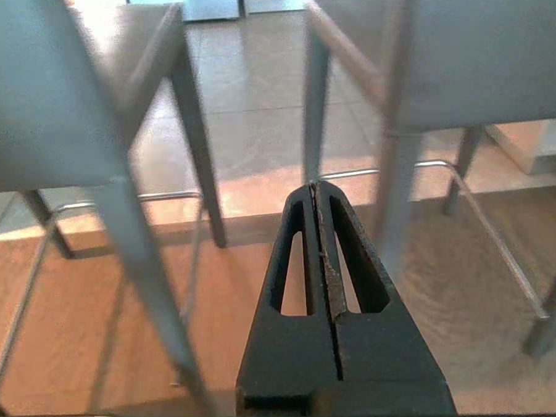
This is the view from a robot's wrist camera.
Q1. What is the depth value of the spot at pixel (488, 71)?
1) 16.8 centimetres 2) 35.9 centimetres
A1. 2)

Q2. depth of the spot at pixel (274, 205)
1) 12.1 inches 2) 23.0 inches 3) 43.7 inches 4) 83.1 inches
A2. 3)

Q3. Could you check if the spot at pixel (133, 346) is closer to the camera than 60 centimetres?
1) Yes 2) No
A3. 2)

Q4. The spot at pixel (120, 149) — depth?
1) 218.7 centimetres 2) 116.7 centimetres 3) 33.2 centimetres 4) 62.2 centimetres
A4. 3)

